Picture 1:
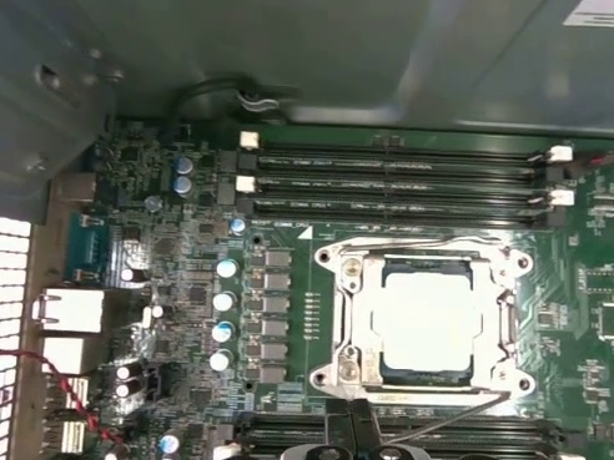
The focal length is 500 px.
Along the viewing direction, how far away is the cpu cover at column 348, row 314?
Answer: 225 millimetres
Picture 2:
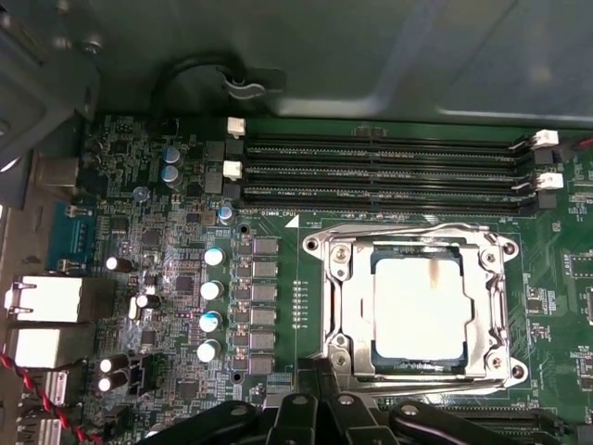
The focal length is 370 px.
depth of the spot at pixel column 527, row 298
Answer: 171 millimetres
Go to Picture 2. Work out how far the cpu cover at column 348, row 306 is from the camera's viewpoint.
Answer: 162 millimetres
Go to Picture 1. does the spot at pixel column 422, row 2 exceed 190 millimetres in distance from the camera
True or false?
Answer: false
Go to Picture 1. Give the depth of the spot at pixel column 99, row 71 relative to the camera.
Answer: 182 millimetres
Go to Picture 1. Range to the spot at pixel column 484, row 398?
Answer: 223 millimetres
